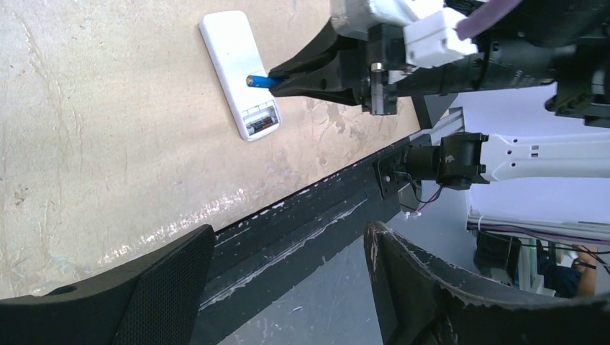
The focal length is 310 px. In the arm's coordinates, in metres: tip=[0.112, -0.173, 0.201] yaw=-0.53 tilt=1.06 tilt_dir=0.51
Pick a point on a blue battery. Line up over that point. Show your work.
Blue battery: pixel (257, 82)
Where the gripper would land: (160, 201)
Offset right in the picture: about 0.049 m
Offset up in the picture: about 0.104 m
Picture right, in the arm's axes = (cos(yaw), sin(yaw)) = (cos(-0.53), sin(-0.53)) = (0.863, -0.506)
Picture up, in the arm's axes = (-sin(yaw), cos(yaw)) = (0.506, 0.863)
Move = offset right * picture right + offset up * picture up = 0.049 * (0.863, -0.506) + 0.104 * (0.506, 0.863) = (0.095, 0.065) m
New position = tip + move = (0.112, -0.173) + (0.095, 0.065) = (0.207, -0.108) m
Length of the move = sqrt(0.095^2 + 0.065^2) = 0.115 m
Lined up already (within 0.02 m)? 0.115 >= 0.02, so no
